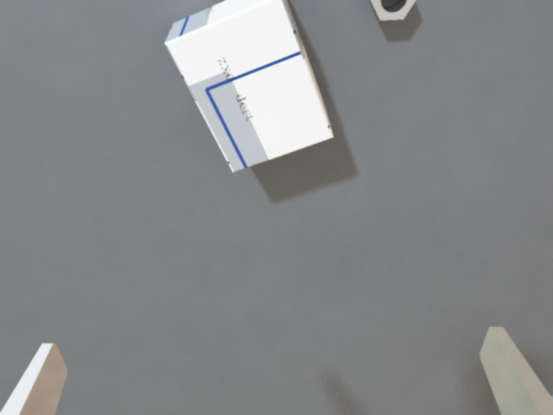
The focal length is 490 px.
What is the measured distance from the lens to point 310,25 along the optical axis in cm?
20.4

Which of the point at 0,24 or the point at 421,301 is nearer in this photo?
the point at 0,24

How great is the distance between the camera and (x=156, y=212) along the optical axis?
0.851 ft

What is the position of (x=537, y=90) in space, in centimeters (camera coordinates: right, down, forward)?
(12.0, -5.4, 22.4)

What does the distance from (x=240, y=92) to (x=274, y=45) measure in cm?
2.3

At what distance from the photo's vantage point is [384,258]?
285 millimetres

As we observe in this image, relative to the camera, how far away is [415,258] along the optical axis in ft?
0.937

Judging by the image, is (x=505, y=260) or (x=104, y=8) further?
(x=505, y=260)

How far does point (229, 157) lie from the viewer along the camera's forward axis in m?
0.210

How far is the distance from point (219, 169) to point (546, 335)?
253mm

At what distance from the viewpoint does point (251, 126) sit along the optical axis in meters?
0.201

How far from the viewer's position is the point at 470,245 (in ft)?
0.920

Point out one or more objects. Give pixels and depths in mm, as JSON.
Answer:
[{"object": "box", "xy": [251, 79], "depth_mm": 189}]

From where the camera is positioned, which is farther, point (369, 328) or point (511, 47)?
point (369, 328)

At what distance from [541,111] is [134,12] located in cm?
18.8

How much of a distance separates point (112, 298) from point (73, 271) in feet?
0.096

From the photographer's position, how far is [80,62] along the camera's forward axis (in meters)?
0.210

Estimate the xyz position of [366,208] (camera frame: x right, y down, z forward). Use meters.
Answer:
(0.048, 0.001, 0.262)
